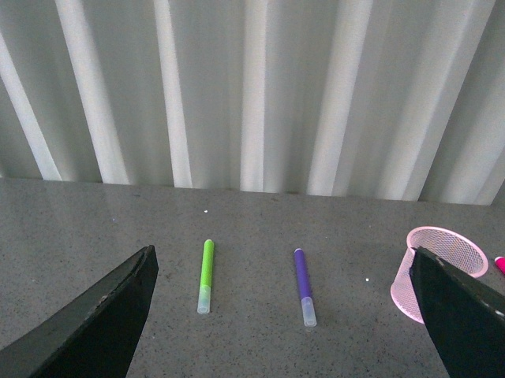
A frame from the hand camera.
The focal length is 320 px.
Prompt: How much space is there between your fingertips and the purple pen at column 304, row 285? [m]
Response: From the fingertips, the distance to the purple pen at column 304, row 285 comes to 0.369 m.

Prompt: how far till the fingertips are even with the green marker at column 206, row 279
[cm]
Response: The gripper's remaining advance to be level with the green marker at column 206, row 279 is 25.0 cm.

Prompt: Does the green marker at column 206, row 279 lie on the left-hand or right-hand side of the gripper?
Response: The lateral correction needed for the green marker at column 206, row 279 is to the left.

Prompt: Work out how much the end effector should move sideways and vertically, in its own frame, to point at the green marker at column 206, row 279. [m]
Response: To center the green marker at column 206, row 279 on the tool axis, the gripper moves 0.074 m left and 0.261 m down.

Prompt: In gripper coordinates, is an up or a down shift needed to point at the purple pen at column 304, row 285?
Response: In the gripper frame, pointing straight at the purple pen at column 304, row 285 requires the gripper to move down.

